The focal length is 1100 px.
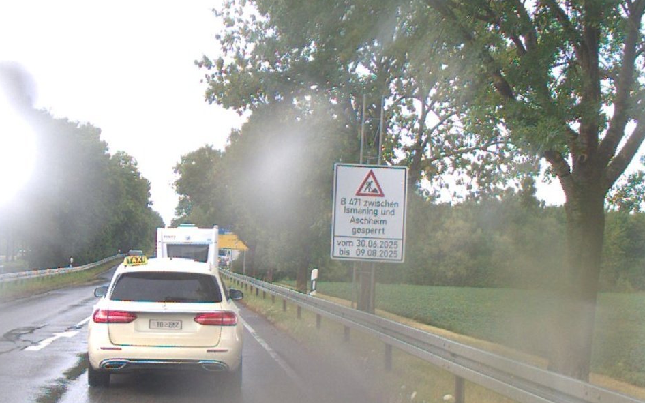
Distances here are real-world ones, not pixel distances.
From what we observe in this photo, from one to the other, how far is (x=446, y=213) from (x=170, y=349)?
76.6ft

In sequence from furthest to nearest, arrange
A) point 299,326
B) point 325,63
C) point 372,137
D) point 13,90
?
point 13,90
point 372,137
point 325,63
point 299,326

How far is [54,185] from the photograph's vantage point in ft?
242

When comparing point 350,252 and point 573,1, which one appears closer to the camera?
point 573,1

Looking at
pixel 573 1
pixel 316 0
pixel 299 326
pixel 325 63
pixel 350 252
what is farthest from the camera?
pixel 325 63

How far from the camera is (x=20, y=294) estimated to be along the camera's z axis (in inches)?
1635

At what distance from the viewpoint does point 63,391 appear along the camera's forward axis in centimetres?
1168

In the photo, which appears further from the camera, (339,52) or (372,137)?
(372,137)

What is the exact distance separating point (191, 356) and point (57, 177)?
6699 centimetres

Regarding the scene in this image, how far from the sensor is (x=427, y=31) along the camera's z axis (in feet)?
72.1

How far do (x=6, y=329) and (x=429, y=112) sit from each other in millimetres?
16110

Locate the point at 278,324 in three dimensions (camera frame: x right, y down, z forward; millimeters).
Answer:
(-1021, 2710, 25536)

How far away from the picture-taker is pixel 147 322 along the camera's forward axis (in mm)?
12011

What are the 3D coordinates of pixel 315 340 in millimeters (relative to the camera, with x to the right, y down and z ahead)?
(-126, 2312, 19195)

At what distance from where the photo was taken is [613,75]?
19.6 m

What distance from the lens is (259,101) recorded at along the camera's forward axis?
1632 inches

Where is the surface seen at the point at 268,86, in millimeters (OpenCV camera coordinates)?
(-1853, -3696, 37380)

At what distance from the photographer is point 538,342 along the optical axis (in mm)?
40216

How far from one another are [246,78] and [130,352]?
24.0 meters

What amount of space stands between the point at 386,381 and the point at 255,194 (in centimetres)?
3998

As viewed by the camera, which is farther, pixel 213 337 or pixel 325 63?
pixel 325 63

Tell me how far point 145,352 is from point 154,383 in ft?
1.16

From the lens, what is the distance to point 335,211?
3017cm
